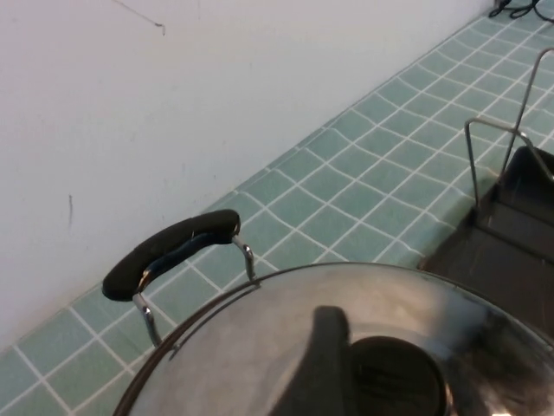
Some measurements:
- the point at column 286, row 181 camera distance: 0.519 metres
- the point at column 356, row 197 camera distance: 0.498 metres
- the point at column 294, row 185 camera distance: 0.515 metres
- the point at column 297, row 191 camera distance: 0.508 metres
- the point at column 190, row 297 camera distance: 0.428 metres
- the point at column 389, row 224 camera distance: 0.468 metres
